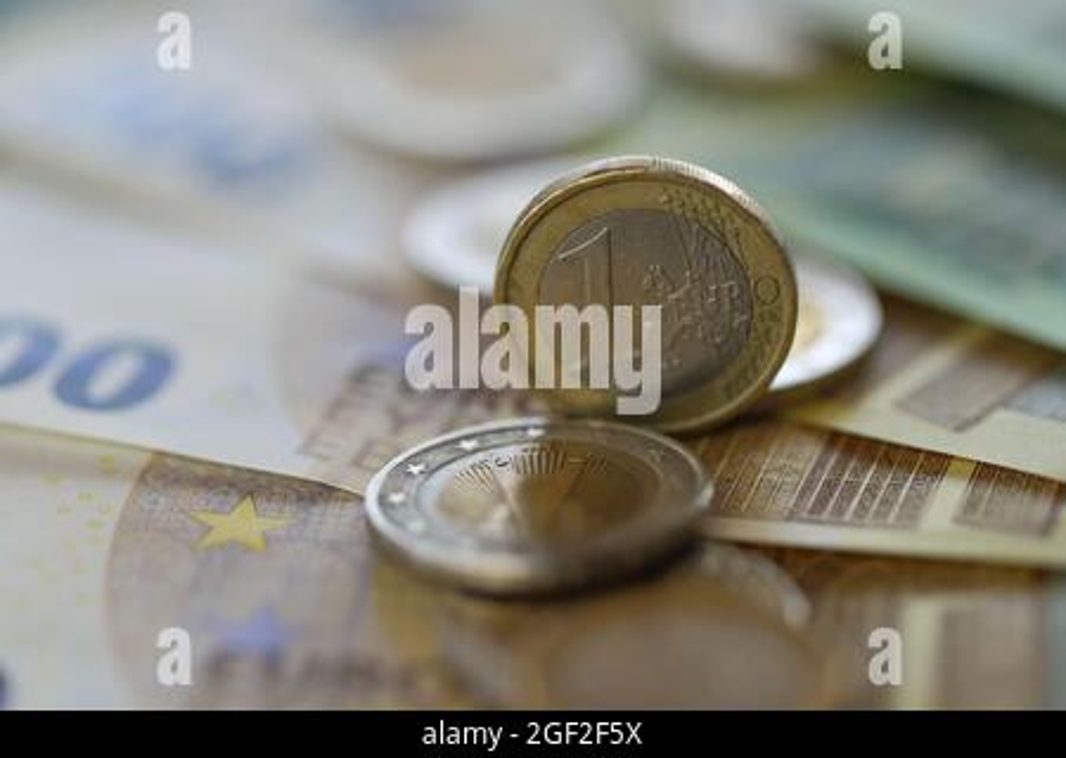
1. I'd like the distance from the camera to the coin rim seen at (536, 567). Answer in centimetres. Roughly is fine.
It's about 18 centimetres away.
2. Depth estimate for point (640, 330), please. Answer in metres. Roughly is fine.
That's 0.20 metres.
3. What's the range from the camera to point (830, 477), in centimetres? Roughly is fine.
About 20 centimetres.
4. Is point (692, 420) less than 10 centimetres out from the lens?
No.
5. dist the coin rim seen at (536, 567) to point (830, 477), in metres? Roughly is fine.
The distance is about 0.03 metres.
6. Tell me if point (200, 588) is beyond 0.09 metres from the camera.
Yes.
